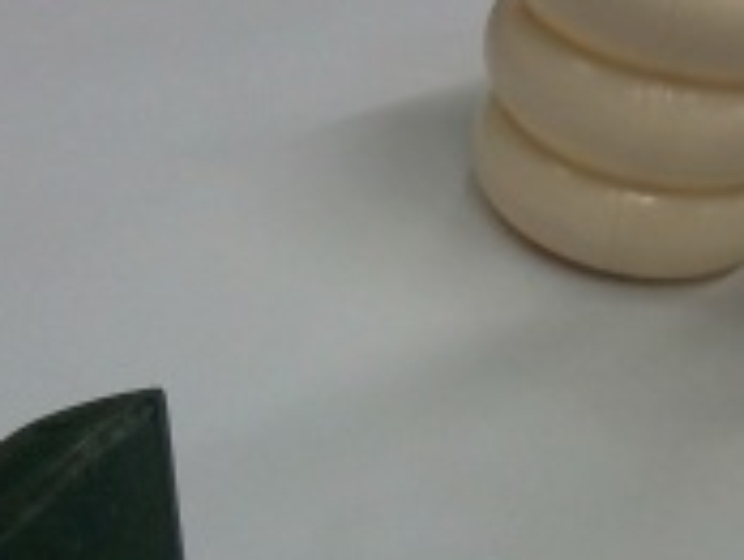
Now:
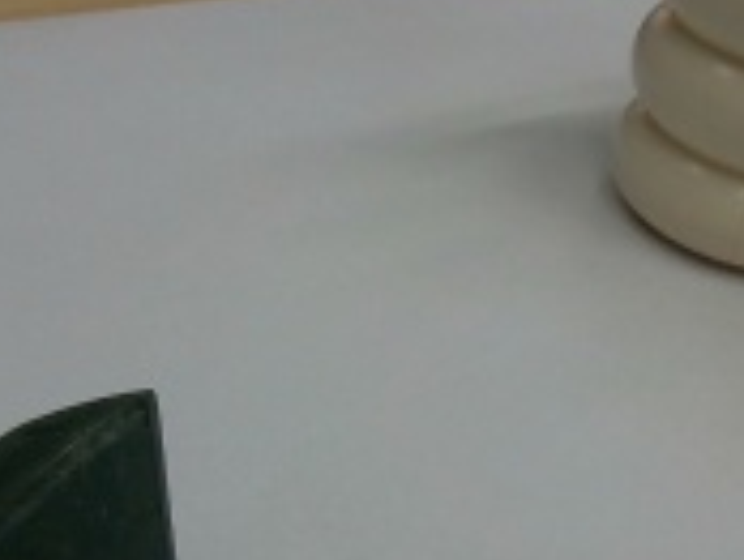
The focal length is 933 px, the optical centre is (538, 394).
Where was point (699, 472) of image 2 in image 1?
[569, 532]
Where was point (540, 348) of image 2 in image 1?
[396, 394]
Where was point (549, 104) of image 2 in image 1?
[413, 83]
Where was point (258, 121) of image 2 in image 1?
[77, 132]
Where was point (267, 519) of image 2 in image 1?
out of view
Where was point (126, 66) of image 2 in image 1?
out of view
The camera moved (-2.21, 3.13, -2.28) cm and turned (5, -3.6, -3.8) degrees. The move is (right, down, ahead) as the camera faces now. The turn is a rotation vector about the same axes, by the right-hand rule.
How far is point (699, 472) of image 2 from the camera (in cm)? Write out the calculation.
Same point in image 1: (569, 532)
Lens distortion: small
Without the rotation = (569, 532) rotated by (-5, 3.6, 3.8) degrees = (617, 621)
Disparity in y = 621 - 472 = 149 px
Pixels from centre = 621 - 394 = 227 px
Depth = (focal length * move down - pixels from centre * move ahead) / disparity = (933 * 3.13 - 227 * (-2.28)) / 149 = (2920.29 - (-517.56)) / 149 = 3437.85 / 149 = 23.1 cm
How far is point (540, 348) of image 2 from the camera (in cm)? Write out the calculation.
Same point in image 1: (396, 394)
Lens distortion: small
Without the rotation = (396, 394) rotated by (-5, 3.6, 3.8) degrees = (453, 468)
Disparity in y = 468 - 348 = 120 px
Pixels from centre = 468 - 394 = 74 px
Depth = (focal length * move down - pixels from centre * move ahead) / disparity = (933 * 3.13 - 74 * (-2.28)) / 120 = (2920.29 - (-168.72)) / 120 = 3089.01 / 120 = 25.7 cm
